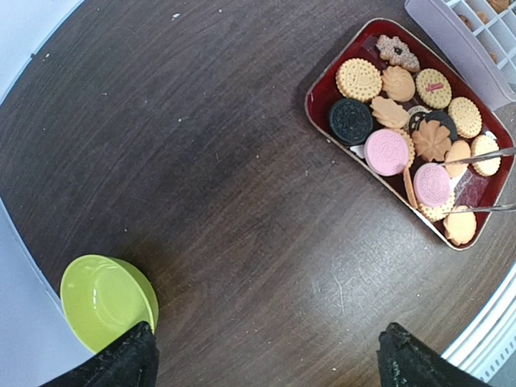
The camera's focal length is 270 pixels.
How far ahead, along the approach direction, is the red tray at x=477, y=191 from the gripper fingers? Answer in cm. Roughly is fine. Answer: Approximately 17 cm.
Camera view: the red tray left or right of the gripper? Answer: Right.
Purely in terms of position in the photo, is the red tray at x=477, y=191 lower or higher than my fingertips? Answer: Higher.
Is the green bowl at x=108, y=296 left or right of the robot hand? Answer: Left.
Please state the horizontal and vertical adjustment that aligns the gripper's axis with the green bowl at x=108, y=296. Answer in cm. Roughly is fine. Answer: Left: 17 cm, then down: 11 cm.
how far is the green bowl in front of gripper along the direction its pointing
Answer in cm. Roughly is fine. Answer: Approximately 12 cm.
